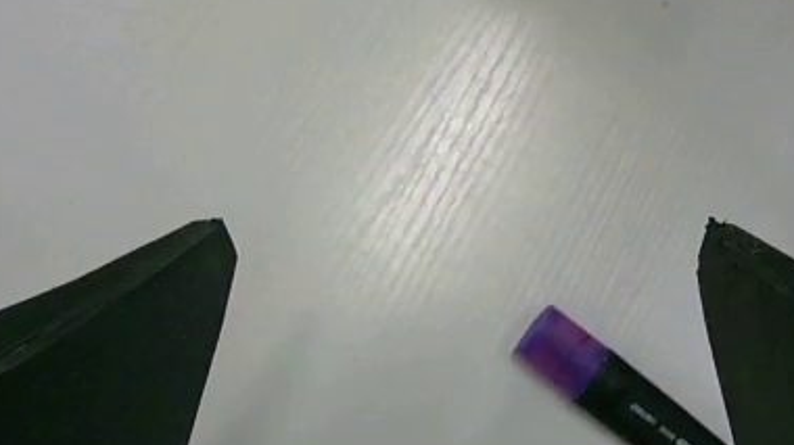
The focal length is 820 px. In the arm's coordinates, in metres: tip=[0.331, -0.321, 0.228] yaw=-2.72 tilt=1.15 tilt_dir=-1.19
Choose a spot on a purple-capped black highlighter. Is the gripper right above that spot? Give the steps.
Purple-capped black highlighter: pixel (558, 352)
Where the gripper would land: (436, 316)
Offset right in the image ≈ 0.051 m
Offset up in the image ≈ -0.016 m
Image right, in the arm's axes = (cos(yaw), sin(yaw)) = (cos(-2.72), sin(-2.72)) = (-0.912, -0.409)
Image up, in the arm's axes = (-sin(yaw), cos(yaw)) = (0.409, -0.912)
Move = offset right × image right + offset up × image up = 0.051 × (-0.912, -0.409) + (-0.016) × (0.409, -0.912) = (-0.053, -0.006) m
New position = tip + move = (0.331, -0.321) + (-0.053, -0.006) = (0.278, -0.327) m
Length of the move = √((-0.053)² + (-0.006)²) = 0.053 m
Lined up (within 0.02 m)? 0.053 ≥ 0.02, so no
